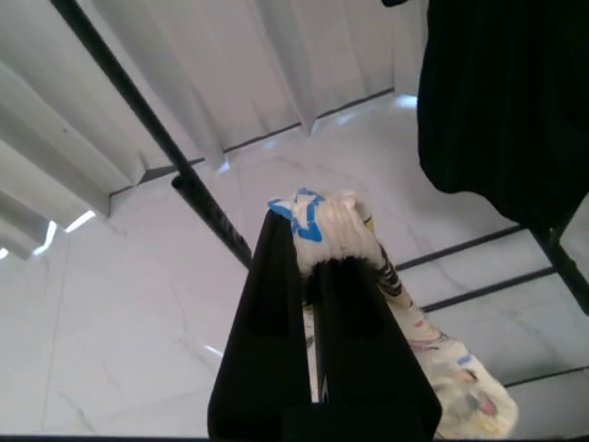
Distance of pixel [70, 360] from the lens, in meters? 1.357 m
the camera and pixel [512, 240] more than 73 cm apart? yep
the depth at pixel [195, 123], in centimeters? 143.8 cm
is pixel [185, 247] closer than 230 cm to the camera yep
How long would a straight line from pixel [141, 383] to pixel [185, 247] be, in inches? 19.2 in
